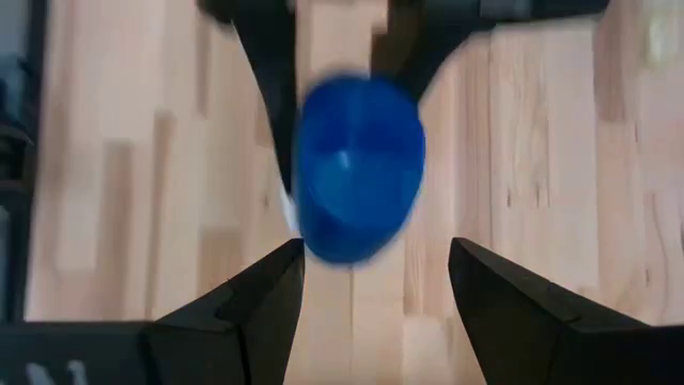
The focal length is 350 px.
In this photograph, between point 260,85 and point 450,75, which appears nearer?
point 260,85

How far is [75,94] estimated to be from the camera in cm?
30.2

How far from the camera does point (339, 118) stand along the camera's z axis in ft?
0.337

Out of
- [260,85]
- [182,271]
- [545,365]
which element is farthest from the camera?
[182,271]

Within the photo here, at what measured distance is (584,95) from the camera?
0.315 m

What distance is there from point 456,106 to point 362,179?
24.2 centimetres

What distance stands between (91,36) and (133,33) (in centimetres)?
3.7

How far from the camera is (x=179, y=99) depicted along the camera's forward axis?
0.999 ft

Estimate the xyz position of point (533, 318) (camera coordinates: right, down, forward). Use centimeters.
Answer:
(3.5, 2.3, 6.5)

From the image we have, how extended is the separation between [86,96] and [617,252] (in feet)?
1.606

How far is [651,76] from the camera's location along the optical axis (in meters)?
0.318

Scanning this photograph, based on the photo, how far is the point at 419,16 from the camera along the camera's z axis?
12.1 cm

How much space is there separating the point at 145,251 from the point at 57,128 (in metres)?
0.133

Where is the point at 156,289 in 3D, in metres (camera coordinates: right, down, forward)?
(-0.162, 0.081, 0.293)

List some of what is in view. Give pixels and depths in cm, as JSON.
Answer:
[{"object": "blue cap", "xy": [358, 166], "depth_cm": 10.1}]

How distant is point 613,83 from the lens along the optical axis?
1.039 feet

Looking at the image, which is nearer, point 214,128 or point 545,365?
point 545,365

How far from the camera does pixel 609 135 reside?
0.313 metres
